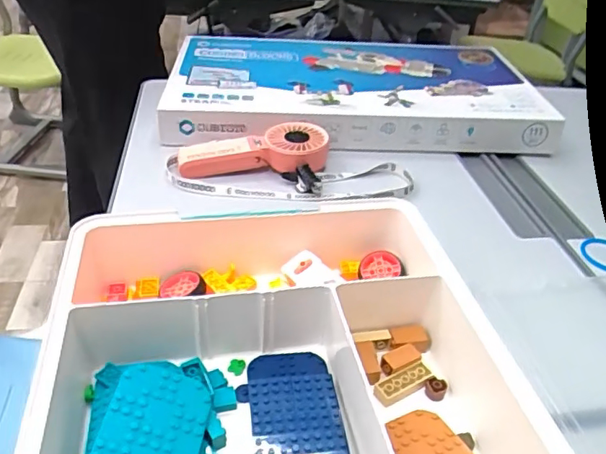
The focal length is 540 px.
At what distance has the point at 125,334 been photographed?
399 mm

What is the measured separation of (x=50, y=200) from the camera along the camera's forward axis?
5.633ft

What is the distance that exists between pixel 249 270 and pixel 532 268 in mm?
285

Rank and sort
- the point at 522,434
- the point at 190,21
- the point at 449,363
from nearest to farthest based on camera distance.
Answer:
1. the point at 522,434
2. the point at 449,363
3. the point at 190,21

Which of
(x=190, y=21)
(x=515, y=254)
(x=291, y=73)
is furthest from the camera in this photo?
(x=190, y=21)

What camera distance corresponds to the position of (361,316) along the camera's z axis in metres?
0.442

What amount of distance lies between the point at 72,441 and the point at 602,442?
0.398 metres

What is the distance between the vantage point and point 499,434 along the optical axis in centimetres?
37.6

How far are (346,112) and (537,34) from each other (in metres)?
1.955

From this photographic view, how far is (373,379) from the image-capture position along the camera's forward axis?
0.415 metres

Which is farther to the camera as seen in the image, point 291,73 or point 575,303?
point 291,73

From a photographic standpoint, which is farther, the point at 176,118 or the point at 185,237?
the point at 176,118

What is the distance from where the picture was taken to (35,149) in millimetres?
1964

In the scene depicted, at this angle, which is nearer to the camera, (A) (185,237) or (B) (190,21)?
(A) (185,237)

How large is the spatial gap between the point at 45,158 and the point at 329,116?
5.114 feet

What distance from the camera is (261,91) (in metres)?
0.746

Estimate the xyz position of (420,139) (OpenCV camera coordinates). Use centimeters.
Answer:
(15.8, -11.8, 73.1)

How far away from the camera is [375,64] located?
86.7 centimetres

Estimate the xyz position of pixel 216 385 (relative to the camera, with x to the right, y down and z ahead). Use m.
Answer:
(-0.065, 0.120, 0.407)

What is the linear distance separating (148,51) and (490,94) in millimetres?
654

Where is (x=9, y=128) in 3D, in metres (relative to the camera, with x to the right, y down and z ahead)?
(-1.093, -0.367, 2.017)

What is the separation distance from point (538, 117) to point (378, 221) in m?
0.355

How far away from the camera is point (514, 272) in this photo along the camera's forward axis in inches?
21.34
